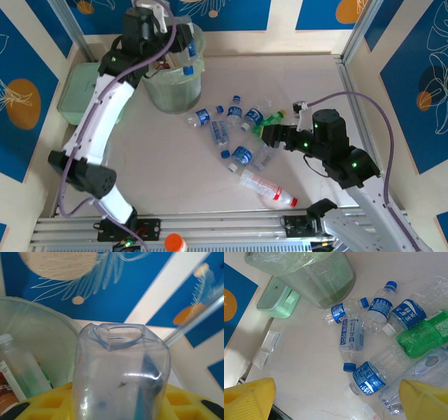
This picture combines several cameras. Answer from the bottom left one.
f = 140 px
So how far away from us is the white-capped bottle @ <17, 367> in this picture, in centimetres? Digits only. 29.4
Which is at a greater distance from the camera, point <29, 294> or point <154, 310>? point <154, 310>
How long would a straight line from the white-capped bottle @ <17, 367> to point <109, 319> be, in centimetres? Digits only. 35.5
How far is point <29, 294> to point <154, 310>, in centimetres? Digits only. 46.9
From this vantage point, how far off is point <205, 402>, in centimetres? Digits only. 6.2
How far away does point <109, 319> sit from the point where this was shot, in centimetres? Digits only. 55.8
